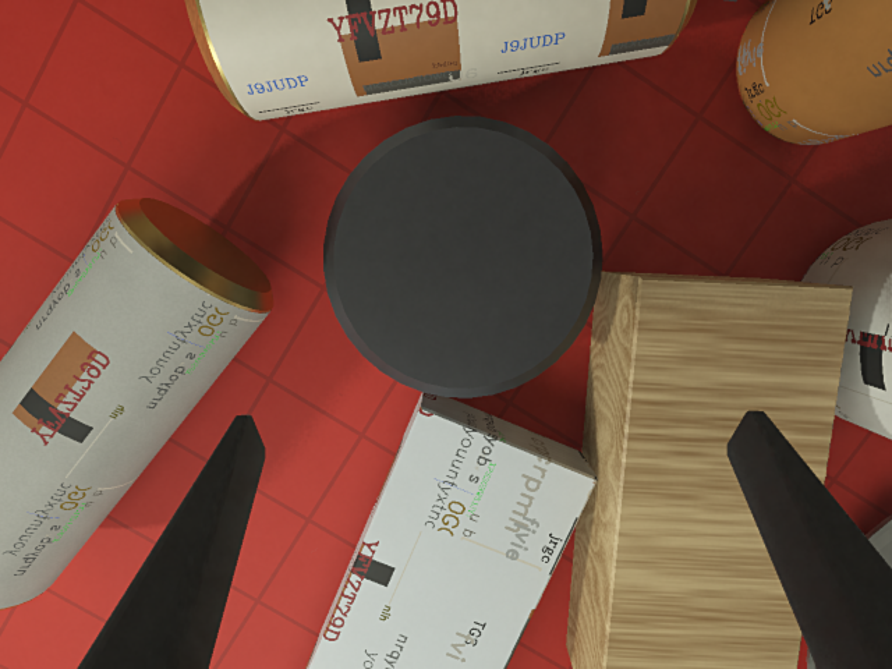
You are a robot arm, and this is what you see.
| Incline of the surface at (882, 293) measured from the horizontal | 90 deg |
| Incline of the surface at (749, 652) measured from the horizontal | 0 deg |
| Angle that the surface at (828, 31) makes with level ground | 90 deg |
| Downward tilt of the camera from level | 82 deg |
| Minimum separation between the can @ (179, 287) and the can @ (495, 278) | 2.0 centimeters |
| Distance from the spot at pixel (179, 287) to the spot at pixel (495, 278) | 8.8 centimeters |
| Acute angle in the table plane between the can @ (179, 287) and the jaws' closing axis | 49 deg |
